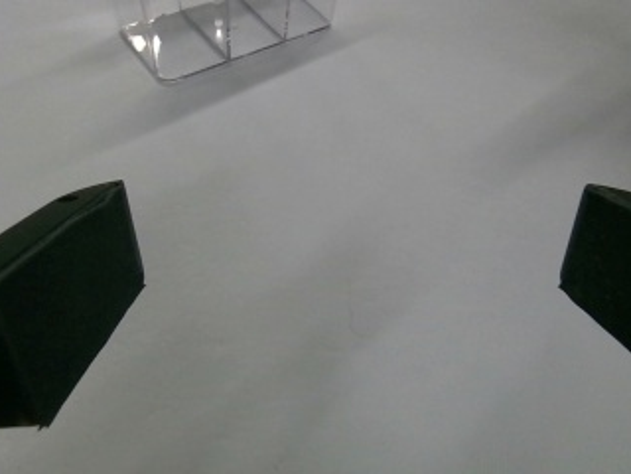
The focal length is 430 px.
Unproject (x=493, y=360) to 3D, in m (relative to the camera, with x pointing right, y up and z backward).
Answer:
(0.078, -0.054, -0.184)

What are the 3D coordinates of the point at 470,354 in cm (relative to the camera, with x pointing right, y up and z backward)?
(6.7, -5.1, -18.4)

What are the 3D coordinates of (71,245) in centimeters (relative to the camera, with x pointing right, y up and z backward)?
(-3.9, -0.1, -7.0)

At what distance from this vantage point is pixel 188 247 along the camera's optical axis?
7.58 inches

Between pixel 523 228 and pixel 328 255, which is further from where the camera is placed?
pixel 523 228

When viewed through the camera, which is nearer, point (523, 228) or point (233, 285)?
point (233, 285)

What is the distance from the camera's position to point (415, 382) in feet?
0.573

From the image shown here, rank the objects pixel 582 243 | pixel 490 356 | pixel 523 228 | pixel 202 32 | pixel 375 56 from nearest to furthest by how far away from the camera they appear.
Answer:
pixel 582 243
pixel 490 356
pixel 523 228
pixel 202 32
pixel 375 56

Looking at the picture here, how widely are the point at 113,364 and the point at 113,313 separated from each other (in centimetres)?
9.7

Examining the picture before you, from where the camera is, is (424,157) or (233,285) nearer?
(233,285)

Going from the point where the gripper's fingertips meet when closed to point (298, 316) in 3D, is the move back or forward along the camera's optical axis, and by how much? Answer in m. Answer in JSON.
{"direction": "forward", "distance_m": 0.075}

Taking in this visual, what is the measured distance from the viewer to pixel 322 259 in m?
0.199

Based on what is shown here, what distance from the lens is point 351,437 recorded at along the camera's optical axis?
0.527ft

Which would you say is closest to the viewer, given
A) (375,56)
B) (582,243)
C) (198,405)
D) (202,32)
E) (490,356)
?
(582,243)

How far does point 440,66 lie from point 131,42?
0.645ft

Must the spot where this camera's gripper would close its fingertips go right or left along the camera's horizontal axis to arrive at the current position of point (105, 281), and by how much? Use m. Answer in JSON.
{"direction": "left", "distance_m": 0.046}

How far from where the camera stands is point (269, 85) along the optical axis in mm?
254

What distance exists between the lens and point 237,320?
17.8 centimetres

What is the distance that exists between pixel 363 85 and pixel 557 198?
132 mm

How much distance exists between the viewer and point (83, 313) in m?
0.073

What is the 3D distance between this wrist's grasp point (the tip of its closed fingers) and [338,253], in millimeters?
95

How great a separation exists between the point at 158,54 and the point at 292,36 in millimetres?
85

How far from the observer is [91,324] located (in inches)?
2.93

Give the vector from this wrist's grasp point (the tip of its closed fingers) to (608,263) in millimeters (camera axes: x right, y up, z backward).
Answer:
(47, -10, 30)

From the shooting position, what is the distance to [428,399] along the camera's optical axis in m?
0.171

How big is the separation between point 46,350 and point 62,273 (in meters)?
0.012

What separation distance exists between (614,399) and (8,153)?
0.298 meters
